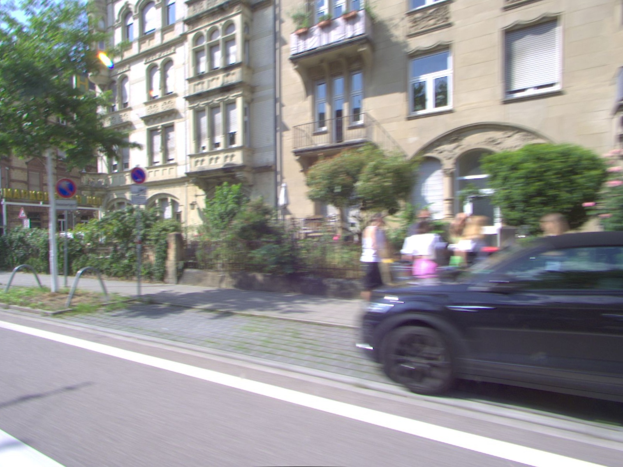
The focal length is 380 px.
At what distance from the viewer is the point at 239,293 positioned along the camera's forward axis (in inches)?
388

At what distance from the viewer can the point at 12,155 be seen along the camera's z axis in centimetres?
969

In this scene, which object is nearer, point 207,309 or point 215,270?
point 207,309

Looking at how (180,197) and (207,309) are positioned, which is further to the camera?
(180,197)

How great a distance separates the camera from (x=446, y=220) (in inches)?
532

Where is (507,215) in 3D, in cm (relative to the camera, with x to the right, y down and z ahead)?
(479, -43, 957)

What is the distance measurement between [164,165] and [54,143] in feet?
39.7

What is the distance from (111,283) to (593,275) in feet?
40.6

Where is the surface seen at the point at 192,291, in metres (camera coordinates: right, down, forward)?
(-3.22, 1.51, 10.21)

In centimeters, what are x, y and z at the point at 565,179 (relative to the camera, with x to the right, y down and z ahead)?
(561, -114, 868)

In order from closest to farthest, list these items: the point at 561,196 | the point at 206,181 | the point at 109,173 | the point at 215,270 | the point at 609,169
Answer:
the point at 561,196, the point at 609,169, the point at 215,270, the point at 206,181, the point at 109,173

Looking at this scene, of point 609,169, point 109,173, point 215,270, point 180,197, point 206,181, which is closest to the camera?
point 609,169

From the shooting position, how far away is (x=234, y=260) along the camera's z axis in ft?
35.7

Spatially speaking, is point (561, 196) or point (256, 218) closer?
point (561, 196)

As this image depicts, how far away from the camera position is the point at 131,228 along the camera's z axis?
1333cm

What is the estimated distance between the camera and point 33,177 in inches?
1445

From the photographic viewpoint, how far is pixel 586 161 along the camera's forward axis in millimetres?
8774

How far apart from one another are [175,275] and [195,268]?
657 mm

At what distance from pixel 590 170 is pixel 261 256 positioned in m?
8.07

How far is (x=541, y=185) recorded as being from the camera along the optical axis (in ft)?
28.2

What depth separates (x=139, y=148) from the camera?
9985 millimetres

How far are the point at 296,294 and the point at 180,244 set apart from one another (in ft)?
14.9

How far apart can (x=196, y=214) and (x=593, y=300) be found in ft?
60.4
